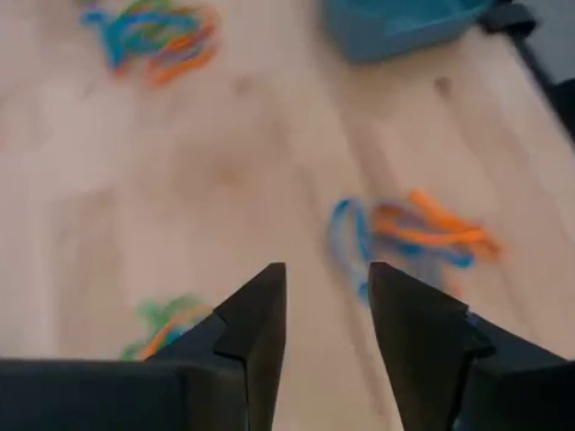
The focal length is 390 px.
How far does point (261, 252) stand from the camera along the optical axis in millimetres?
279

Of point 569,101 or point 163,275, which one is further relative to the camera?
point 569,101

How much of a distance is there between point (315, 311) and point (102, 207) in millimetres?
173

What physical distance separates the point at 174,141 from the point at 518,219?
0.28 meters

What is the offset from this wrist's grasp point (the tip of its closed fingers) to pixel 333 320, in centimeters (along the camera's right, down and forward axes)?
(2.0, 5.1, 15.3)

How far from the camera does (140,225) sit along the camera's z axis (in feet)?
0.93

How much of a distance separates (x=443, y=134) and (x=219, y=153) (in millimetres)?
185

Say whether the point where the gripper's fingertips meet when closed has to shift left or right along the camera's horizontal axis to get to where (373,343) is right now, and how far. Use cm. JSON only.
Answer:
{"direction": "right", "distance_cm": 4.6}

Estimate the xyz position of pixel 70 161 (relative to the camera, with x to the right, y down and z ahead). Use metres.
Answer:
(-0.168, -0.042, 0.301)

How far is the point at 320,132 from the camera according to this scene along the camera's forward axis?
31.9 cm

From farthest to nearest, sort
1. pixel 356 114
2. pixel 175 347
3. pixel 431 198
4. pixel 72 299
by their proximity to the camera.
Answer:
pixel 356 114 > pixel 431 198 > pixel 72 299 > pixel 175 347

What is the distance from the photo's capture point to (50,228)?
0.918ft

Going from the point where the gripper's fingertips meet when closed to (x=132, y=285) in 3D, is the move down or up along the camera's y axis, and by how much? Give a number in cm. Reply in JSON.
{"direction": "down", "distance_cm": 2.8}

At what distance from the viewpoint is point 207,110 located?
12.70 inches

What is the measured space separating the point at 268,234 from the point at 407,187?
11.5cm

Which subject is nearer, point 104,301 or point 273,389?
point 273,389

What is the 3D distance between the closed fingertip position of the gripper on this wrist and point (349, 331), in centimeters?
16.4

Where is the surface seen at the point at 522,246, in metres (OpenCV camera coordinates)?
(0.177, 0.023, 0.287)

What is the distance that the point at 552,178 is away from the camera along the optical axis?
310 millimetres

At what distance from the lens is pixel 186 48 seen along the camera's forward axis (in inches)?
13.58

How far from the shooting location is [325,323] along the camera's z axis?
0.856 feet

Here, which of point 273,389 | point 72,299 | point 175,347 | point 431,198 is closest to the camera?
point 175,347

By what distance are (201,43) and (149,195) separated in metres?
0.15

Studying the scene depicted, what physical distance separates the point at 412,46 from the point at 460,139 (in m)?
0.10

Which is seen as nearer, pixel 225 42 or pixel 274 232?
pixel 274 232

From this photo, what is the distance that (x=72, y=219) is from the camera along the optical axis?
0.927 ft

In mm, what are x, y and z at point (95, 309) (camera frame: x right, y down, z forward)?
(-129, 63, 259)
